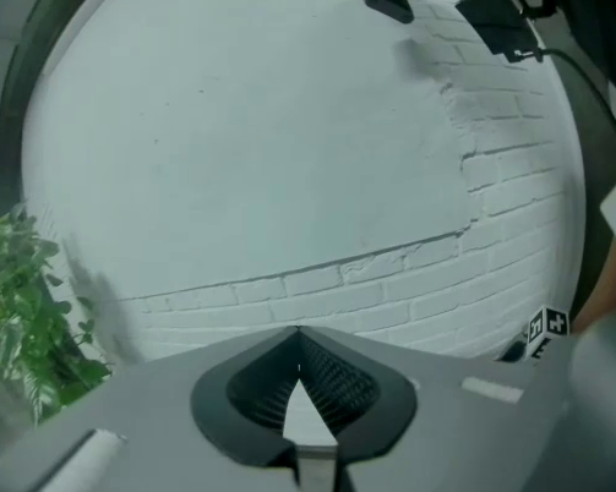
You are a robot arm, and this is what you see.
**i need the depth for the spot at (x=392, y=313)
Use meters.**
It's roughly 0.360 m from the lens.

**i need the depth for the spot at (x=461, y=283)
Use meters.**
It's roughly 0.322 m from the lens.

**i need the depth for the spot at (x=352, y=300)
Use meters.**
It's roughly 0.362 m from the lens.

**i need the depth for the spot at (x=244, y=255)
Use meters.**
It's roughly 0.357 m from the lens.

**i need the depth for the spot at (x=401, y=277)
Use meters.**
It's roughly 0.335 m from the lens.

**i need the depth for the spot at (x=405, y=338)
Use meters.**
It's roughly 0.375 m from the lens.

